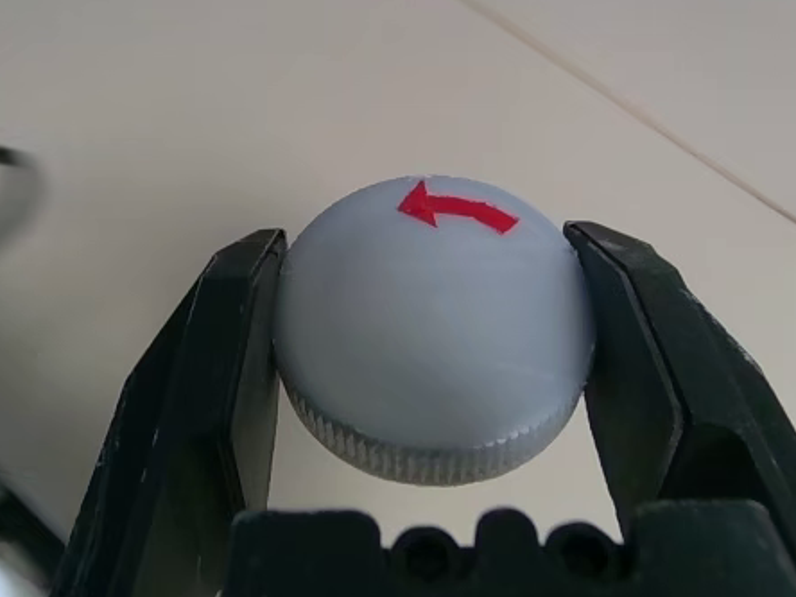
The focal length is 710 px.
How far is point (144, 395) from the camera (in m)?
0.08
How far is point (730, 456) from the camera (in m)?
0.08
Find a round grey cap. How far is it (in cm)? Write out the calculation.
Pixel: (434, 316)
Endpoints: (276, 330), (592, 330)
Apparent span = 592 - 276 = 316 px
Physical span ≈ 4.8 cm
Depth = focal length × physical span / apparent span = 710 × 4.8 / 316 = 10.8 cm
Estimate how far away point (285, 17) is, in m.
0.57
